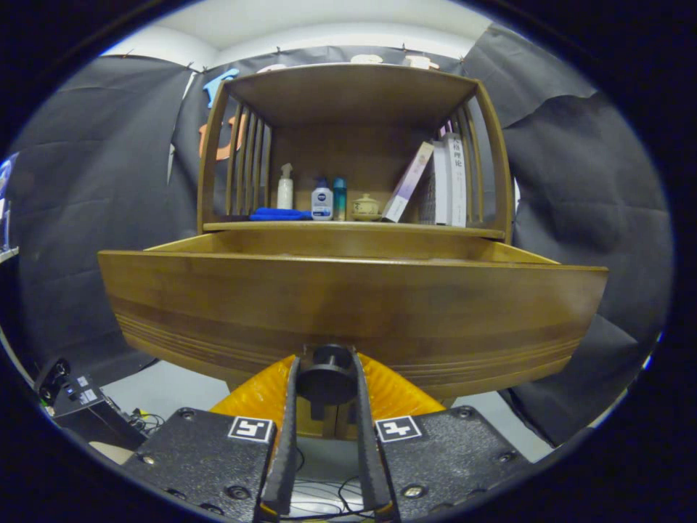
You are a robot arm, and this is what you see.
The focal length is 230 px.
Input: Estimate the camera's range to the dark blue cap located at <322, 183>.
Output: 63.3 centimetres
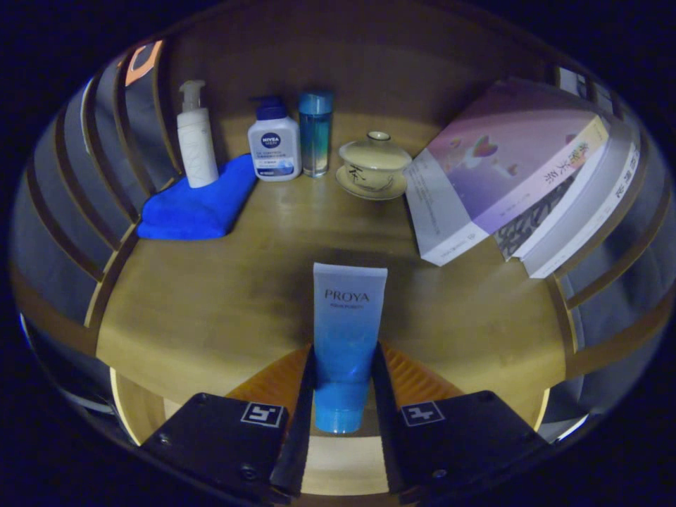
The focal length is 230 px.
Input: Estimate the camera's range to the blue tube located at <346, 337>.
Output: 11.7 centimetres
